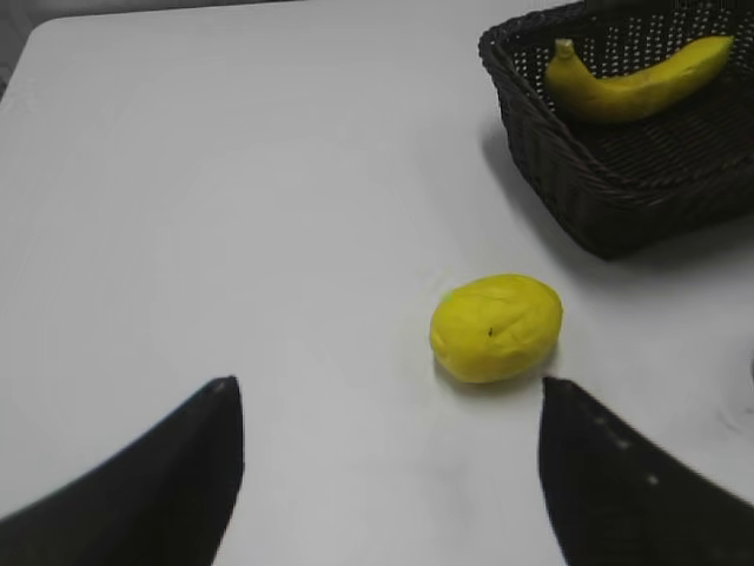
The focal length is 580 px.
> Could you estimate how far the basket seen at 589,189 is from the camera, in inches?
13.7 in
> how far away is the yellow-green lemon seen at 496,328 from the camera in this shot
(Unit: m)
0.332 m
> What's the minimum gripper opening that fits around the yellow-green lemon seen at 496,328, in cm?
8.0 cm
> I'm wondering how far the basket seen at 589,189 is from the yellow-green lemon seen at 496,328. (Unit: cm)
10.2 cm
